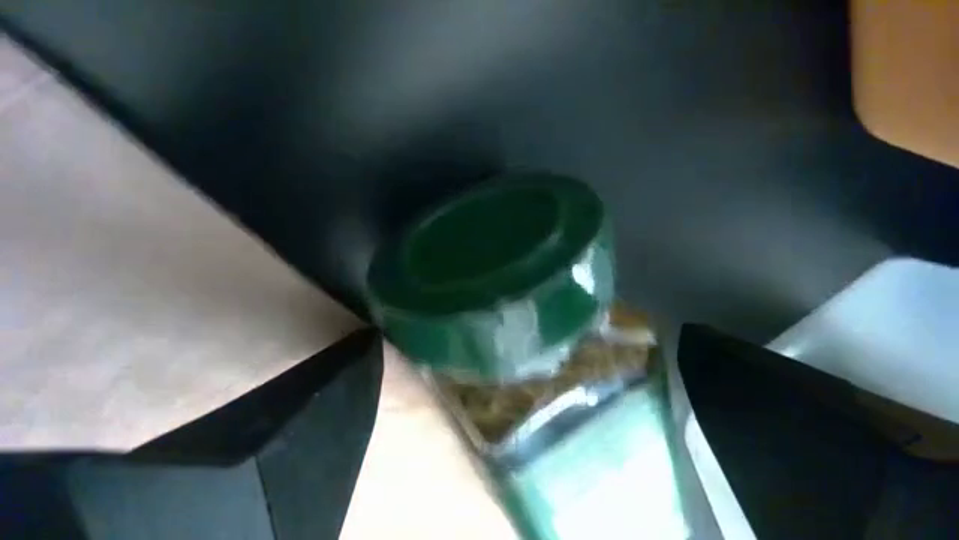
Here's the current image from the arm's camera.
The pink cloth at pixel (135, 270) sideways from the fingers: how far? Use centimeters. 7.4 centimeters to the left, approximately.
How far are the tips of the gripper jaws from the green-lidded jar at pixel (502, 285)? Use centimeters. Looks like 3.5 centimeters.
